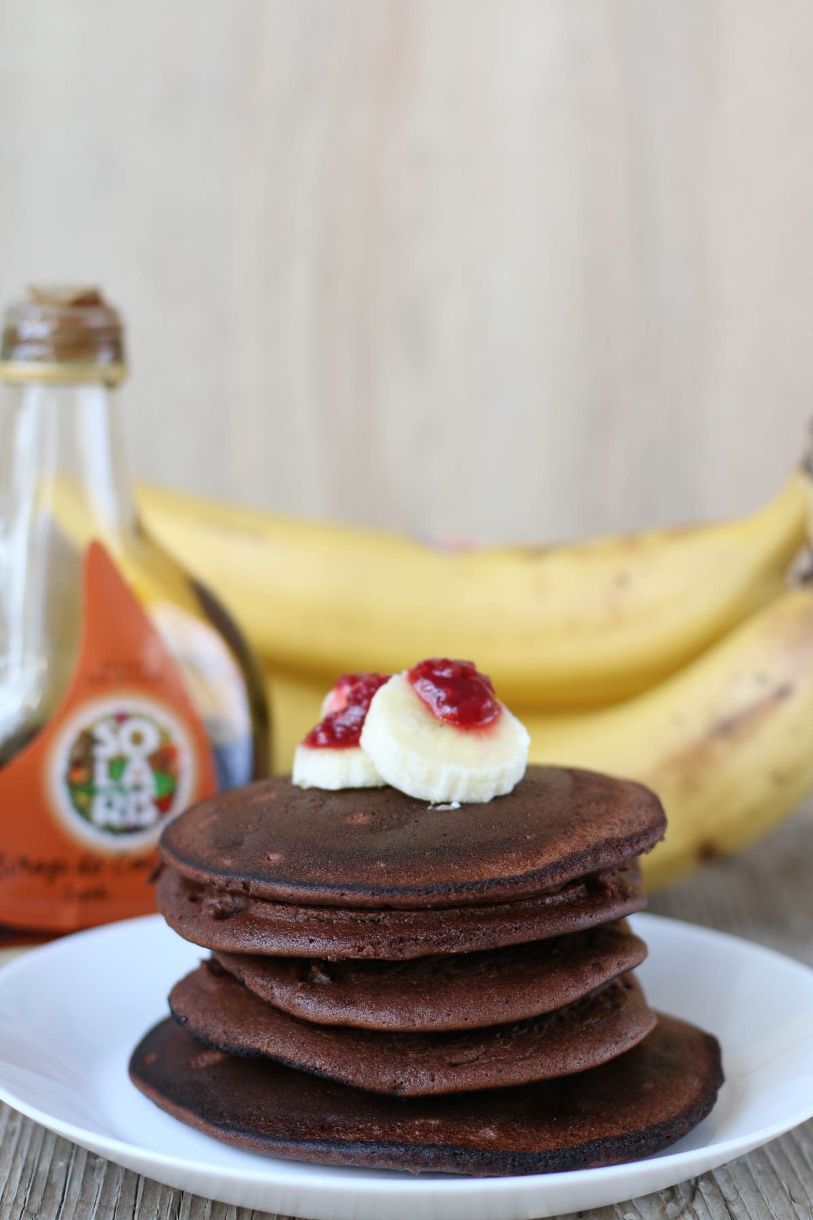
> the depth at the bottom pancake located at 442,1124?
It's 340 mm away.
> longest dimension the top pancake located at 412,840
Around 97 mm long.
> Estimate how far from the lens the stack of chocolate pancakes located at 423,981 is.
Maybe 349 mm.
